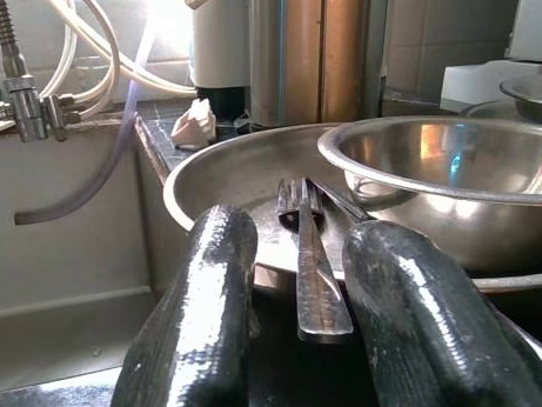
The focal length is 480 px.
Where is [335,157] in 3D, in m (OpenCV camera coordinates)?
(0.027, -0.020, 0.205)

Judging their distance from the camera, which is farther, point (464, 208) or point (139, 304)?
point (139, 304)

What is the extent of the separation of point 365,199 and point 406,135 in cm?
7.6

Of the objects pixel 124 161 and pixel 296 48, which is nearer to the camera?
pixel 296 48

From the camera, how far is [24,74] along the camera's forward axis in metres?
0.368

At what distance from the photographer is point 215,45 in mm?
443

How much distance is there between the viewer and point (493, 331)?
6.2 centimetres

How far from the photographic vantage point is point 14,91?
0.367 meters

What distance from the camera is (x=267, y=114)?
0.390 m

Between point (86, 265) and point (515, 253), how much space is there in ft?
1.548

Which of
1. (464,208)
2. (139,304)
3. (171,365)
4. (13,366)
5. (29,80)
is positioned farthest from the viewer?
(139,304)

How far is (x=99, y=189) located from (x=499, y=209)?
1.420 feet

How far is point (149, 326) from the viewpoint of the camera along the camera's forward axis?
0.065 meters

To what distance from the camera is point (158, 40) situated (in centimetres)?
52.5

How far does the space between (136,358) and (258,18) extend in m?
0.356

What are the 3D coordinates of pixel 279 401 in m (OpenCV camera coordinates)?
(0.003, 0.058, 0.137)

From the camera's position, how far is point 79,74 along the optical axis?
49.9 centimetres

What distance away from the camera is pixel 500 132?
0.813ft

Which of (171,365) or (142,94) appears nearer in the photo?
(171,365)

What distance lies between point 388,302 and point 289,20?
13.08 inches

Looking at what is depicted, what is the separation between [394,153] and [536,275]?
0.426ft

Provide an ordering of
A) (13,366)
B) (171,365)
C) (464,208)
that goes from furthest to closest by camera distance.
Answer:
1. (13,366)
2. (464,208)
3. (171,365)

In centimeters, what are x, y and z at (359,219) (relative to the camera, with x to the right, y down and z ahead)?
(3.9, 0.7, 21.5)
